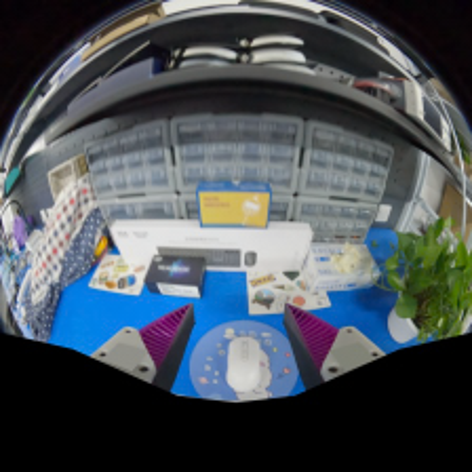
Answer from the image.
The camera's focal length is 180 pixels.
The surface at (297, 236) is 12.0 centimetres above the table.
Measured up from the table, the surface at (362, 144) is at 35.8 centimetres.
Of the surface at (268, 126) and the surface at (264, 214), the surface at (264, 214) is lower.
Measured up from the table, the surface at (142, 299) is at 0.0 centimetres.
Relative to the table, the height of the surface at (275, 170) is 25.8 centimetres.
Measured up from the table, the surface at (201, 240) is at 10.7 centimetres.
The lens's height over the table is 38.4 centimetres.
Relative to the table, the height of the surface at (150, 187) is 22.0 centimetres.
